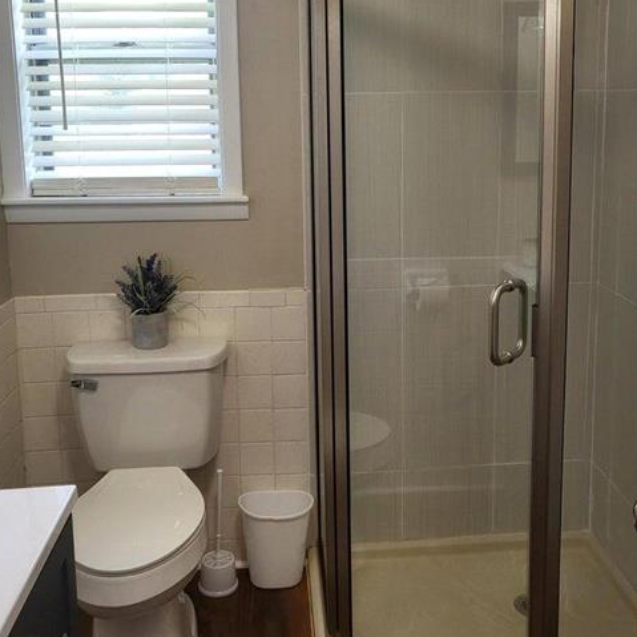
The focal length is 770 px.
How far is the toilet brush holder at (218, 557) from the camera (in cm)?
234.5
